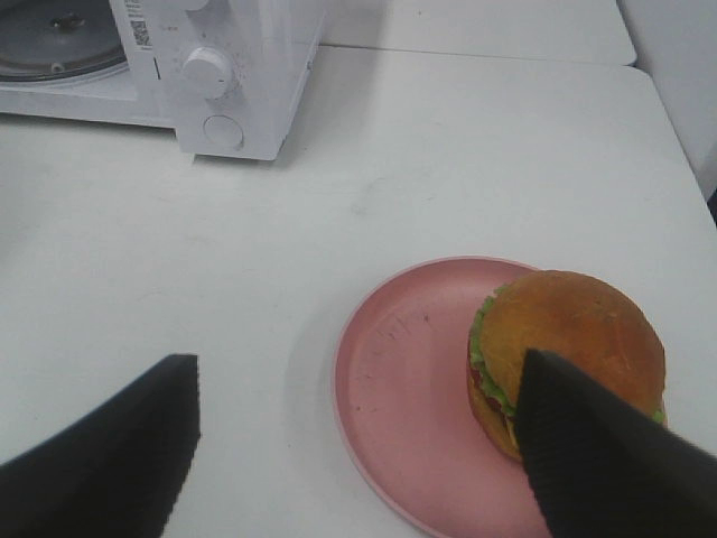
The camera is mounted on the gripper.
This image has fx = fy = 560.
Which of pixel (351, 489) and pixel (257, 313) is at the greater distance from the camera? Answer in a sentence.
Ranking pixel (351, 489) and pixel (257, 313) by depth, the farther comes out as pixel (257, 313).
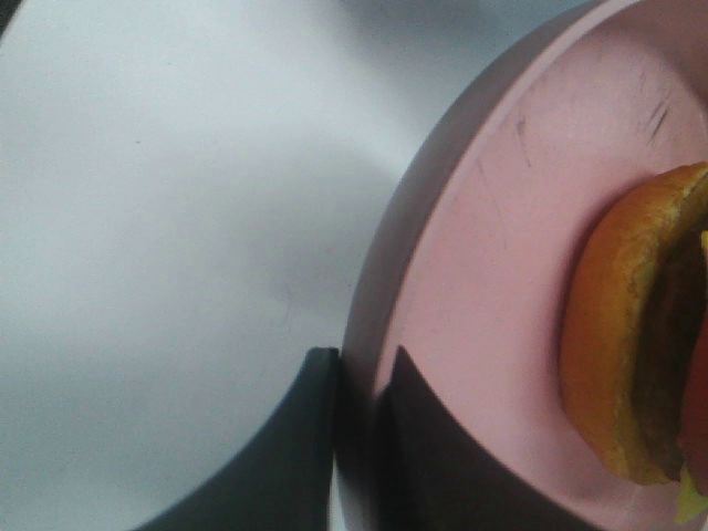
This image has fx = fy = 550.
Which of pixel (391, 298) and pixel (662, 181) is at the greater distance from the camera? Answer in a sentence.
Ranking pixel (391, 298) and pixel (662, 181) by depth, the farther comes out as pixel (662, 181).
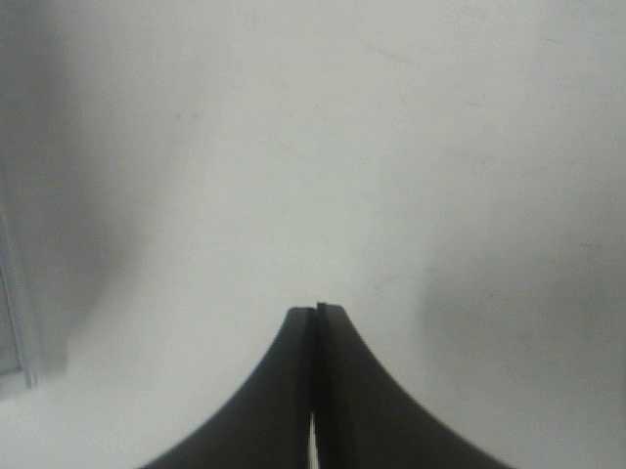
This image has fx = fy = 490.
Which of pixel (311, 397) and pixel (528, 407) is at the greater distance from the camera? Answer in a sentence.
Ranking pixel (311, 397) and pixel (528, 407) by depth, the farther comes out as pixel (528, 407).
